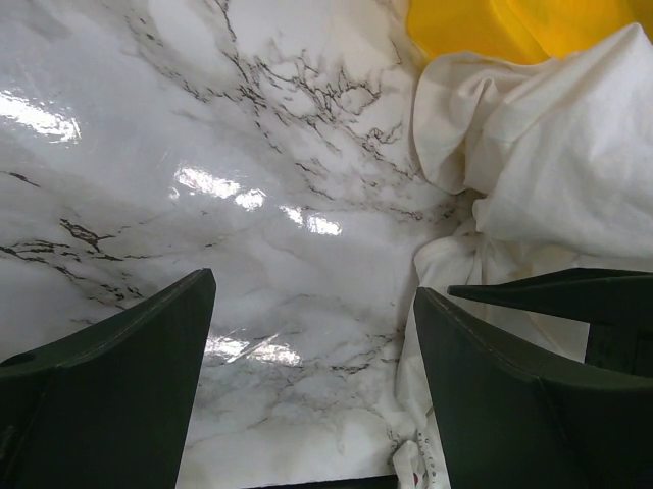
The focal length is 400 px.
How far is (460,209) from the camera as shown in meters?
0.29

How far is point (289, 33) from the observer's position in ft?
0.62

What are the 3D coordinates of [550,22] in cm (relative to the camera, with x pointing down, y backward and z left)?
(-19.5, -34.0, -19.0)

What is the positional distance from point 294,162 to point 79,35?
0.10 metres

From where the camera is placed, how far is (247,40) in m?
0.18

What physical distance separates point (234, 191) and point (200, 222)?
21mm

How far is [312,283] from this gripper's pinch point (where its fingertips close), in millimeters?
65

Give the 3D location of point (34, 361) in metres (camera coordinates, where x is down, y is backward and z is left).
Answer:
(0.023, -0.082, 0.062)

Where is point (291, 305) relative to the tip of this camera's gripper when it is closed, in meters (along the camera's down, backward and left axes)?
(0.010, -0.058, 0.013)

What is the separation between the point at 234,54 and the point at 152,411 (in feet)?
0.48

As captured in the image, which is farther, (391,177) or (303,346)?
(391,177)

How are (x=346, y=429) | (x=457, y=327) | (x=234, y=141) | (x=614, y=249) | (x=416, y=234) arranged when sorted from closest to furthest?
(x=457, y=327), (x=234, y=141), (x=614, y=249), (x=346, y=429), (x=416, y=234)

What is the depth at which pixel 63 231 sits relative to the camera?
0.467 ft

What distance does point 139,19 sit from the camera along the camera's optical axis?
0.492 feet

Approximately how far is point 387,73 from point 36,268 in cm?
19.7

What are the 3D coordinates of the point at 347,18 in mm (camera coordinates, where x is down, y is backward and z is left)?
(-122, -209, -10)

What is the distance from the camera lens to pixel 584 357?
0.771 feet

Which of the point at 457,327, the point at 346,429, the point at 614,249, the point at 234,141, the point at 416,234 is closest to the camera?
the point at 457,327

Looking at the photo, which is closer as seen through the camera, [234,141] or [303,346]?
[234,141]

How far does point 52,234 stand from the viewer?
0.14m

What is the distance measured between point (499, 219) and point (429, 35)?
0.373 ft

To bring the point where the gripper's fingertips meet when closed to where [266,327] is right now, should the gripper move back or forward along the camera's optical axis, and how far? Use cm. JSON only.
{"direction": "forward", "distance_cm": 5.0}

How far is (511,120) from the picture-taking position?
0.671 ft

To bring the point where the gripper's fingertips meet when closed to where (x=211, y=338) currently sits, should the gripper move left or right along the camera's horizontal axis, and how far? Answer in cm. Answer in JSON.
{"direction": "left", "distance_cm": 4.7}

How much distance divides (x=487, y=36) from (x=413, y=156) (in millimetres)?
76

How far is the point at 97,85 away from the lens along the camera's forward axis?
14.4 cm

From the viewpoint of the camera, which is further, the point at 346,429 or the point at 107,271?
the point at 346,429
